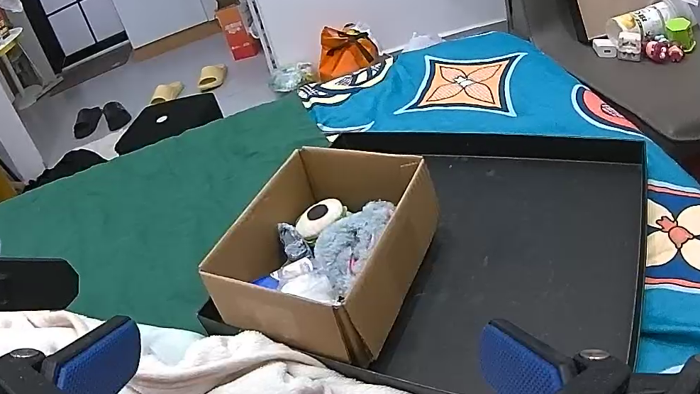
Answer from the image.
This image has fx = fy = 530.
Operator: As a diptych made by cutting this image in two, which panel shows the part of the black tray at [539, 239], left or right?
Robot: Right.
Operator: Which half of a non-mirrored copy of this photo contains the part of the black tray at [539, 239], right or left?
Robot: Right.
